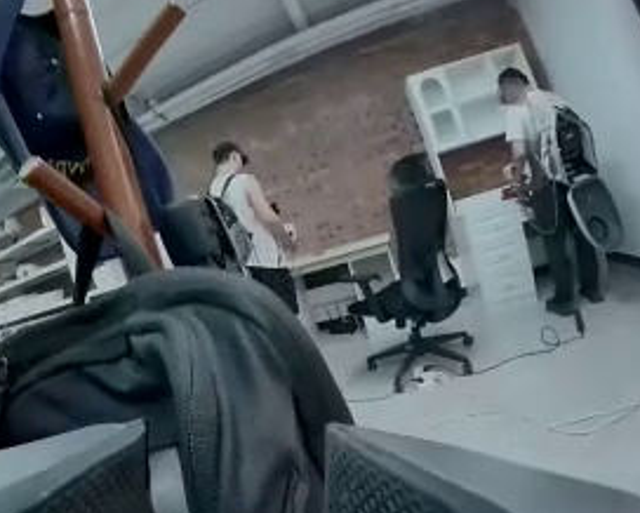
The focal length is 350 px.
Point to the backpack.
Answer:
[191,441]

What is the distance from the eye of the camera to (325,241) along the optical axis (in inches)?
134.07

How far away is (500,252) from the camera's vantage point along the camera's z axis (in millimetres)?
2583

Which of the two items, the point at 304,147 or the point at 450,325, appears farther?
the point at 304,147

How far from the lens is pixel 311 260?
315.8cm

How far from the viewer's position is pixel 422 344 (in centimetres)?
210.7

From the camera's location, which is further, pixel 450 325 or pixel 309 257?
pixel 309 257

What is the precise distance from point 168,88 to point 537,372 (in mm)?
3945

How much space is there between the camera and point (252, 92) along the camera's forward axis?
3.31 metres

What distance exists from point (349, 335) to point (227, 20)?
2.92 metres

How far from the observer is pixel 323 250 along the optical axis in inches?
134.62

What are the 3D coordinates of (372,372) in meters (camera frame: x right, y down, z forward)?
(0.352, 0.737, 2.256)

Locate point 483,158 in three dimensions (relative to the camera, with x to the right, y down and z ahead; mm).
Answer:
(1423, -822, 3009)

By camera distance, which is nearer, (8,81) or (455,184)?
(8,81)

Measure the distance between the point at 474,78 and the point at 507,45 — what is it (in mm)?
615

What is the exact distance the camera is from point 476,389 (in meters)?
1.75

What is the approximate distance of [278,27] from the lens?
3.03 meters

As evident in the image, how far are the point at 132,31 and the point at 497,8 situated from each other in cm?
321.0
